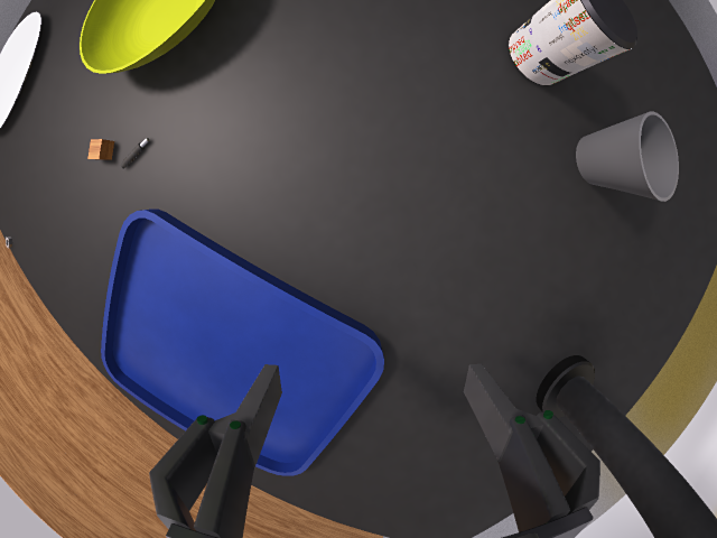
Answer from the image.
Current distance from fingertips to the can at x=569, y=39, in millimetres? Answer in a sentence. The gap between the jaw tips and the can at x=569, y=39 is about 278 millimetres.
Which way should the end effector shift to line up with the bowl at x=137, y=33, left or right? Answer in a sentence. Relative to the gripper, the bowl at x=137, y=33 is on the left.
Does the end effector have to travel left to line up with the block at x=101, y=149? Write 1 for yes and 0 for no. 1
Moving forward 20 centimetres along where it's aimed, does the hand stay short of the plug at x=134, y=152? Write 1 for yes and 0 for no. 0
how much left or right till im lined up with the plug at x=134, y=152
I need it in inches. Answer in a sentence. With respect to the gripper tips, the lateral displacement of the plug at x=134, y=152 is 9.0 inches to the left.
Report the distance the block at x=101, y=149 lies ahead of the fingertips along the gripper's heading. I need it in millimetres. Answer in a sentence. The approach depth from the fingertips to the block at x=101, y=149 is about 95 millimetres.
